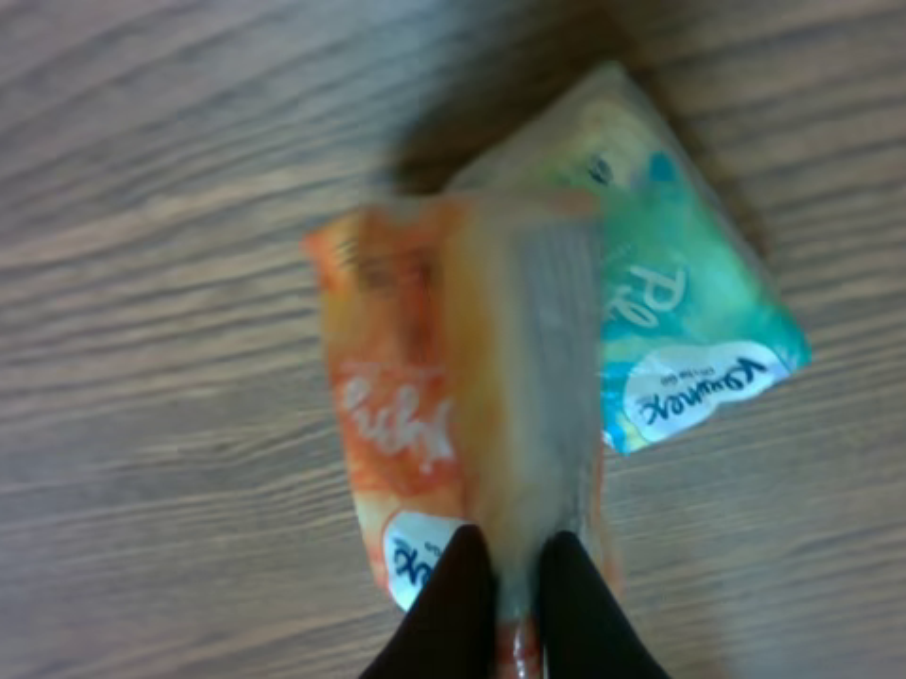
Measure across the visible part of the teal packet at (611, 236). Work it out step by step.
Real size ~ 7.0 cm
Opposite edges: (538, 118), (717, 407)
Apparent size = sqrt((717 - 538)**2 + (407 - 118)**2) = 340 px
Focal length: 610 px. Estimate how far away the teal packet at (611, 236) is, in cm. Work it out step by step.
Depth = focal length * real size / apparent size = 610 * 7.0 / 340 = 12.6 cm
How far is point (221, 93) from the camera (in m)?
0.126
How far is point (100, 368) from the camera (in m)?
0.167
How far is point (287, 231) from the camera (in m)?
0.143
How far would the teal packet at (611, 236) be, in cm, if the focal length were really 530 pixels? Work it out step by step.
Depth = focal length * real size / apparent size = 530 * 7.0 / 340 = 10.9 cm
